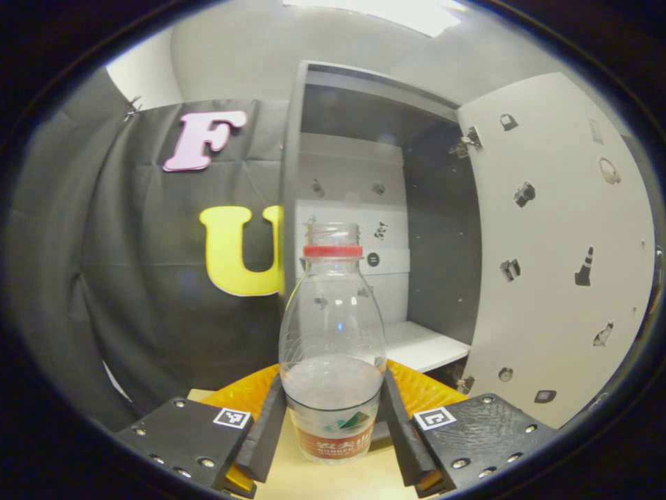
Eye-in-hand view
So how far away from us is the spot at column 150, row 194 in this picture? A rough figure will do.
22in.
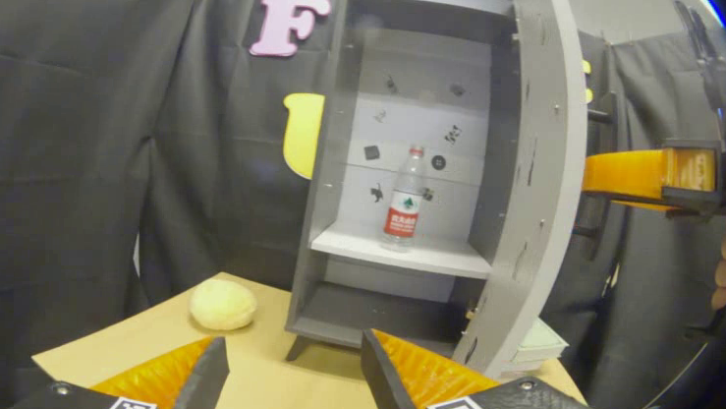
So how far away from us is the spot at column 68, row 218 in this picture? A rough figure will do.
27in.
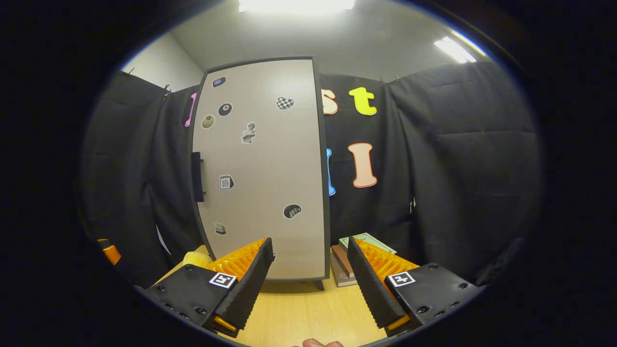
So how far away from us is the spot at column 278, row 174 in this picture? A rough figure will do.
15in.
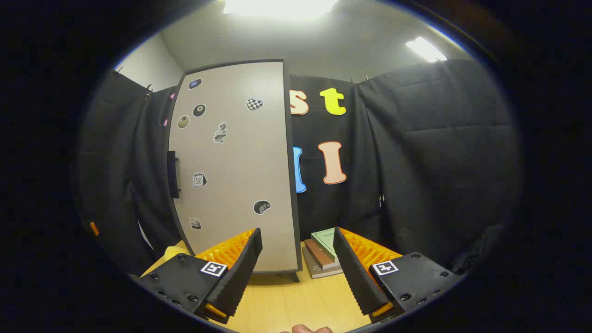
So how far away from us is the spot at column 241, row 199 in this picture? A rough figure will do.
15in.
